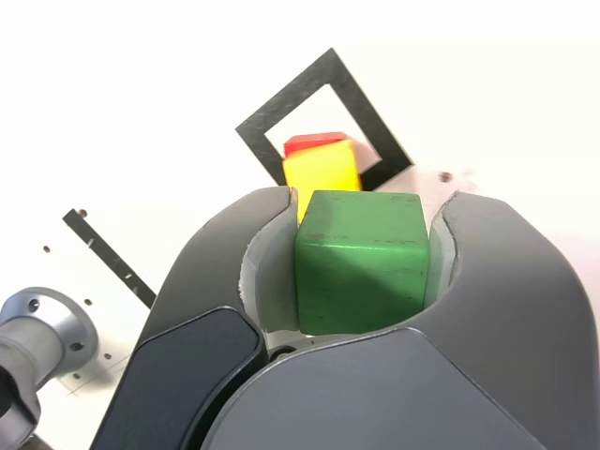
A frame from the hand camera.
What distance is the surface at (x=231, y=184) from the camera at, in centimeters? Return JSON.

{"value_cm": 30.9}

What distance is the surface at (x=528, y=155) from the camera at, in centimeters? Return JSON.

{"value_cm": 26.7}

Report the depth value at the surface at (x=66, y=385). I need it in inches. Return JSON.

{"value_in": 16.9}

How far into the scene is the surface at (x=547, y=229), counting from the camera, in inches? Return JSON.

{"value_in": 11.2}

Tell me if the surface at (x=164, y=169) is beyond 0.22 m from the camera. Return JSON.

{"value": true}

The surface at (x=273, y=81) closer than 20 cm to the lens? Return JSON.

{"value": false}

